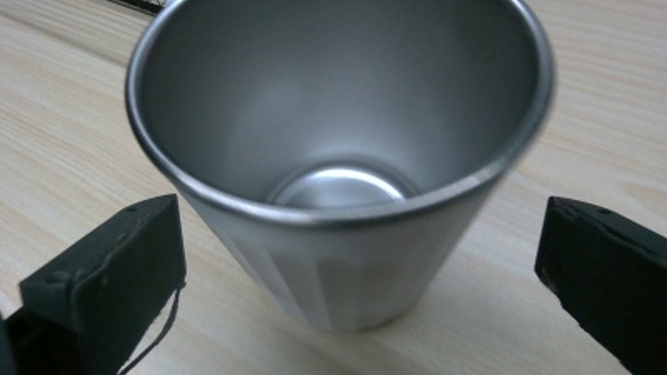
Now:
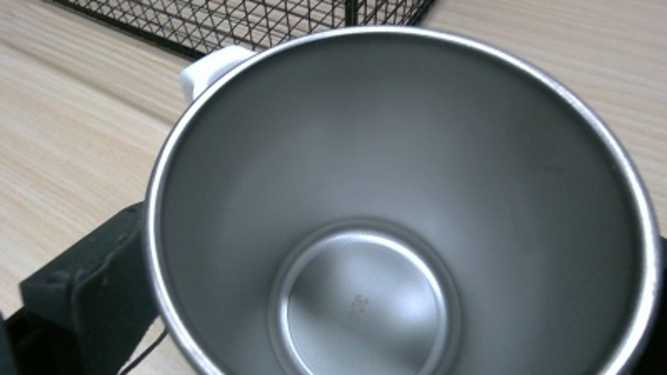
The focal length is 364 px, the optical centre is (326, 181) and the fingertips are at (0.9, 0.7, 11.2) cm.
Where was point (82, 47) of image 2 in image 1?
[80, 17]
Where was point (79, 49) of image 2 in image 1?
[77, 19]
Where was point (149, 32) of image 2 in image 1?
[144, 1]
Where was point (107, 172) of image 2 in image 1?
[106, 126]
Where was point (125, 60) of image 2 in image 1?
[122, 28]
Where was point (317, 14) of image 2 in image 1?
out of view
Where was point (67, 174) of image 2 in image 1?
[69, 129]
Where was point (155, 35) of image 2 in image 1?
[150, 4]
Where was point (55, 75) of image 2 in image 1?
[55, 43]
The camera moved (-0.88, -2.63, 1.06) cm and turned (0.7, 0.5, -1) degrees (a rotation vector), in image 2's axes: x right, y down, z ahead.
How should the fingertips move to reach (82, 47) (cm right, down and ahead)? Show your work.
Match in image 1: (80, 17)
Lens distortion: small
Corrected for the turn = (80, 17) rotated by (-0.7, -0.5, 1) degrees = (80, 17)
Shift in y = 17 - 47 = -30 px
Pixels from centre = 17 - 181 = -164 px
Depth = (focal length · move down - pixels from centre · move ahead) / shift = (364 · (-2.63) - (-164) · 1.06) / (-30) = (-957.32 - (-173.84)) / (-30) = -783.48 / (-30) = 26.1 cm
Right of the camera ≈ -17.7 cm
Down from the camera ≈ -9.7 cm
From the fingertips = (right, down, depth) - fingertips = (-17.7, -9.7, 26.1) - (0.9, 0.7, 11.2) = (-18.6, -10.4, 14.9) cm
Between the fingers? no
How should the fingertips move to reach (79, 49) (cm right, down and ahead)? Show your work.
Match in image 1: (77, 19)
Lens distortion: small
Corrected for the turn = (77, 19) rotated by (-0.7, -0.5, 1) degrees = (77, 19)
Shift in y = 19 - 49 = -30 px
Pixels from centre = 19 - 181 = -162 px
Depth = (focal length · move down - pixels from centre · move ahead) / shift = (364 · (-2.63) - (-162) · 1.06) / (-30) = (-957.32 - (-171.72)) / (-30) = -785.6 / (-30) = 26.2 cm
Right of the camera ≈ -18.0 cm
Down from the camera ≈ -9.6 cm
From the fingertips = (right, down, depth) - fingertips = (-18.0, -9.6, 26.2) - (0.9, 0.7, 11.2) = (-18.9, -10.3, 15.0) cm
Between the fingers? no
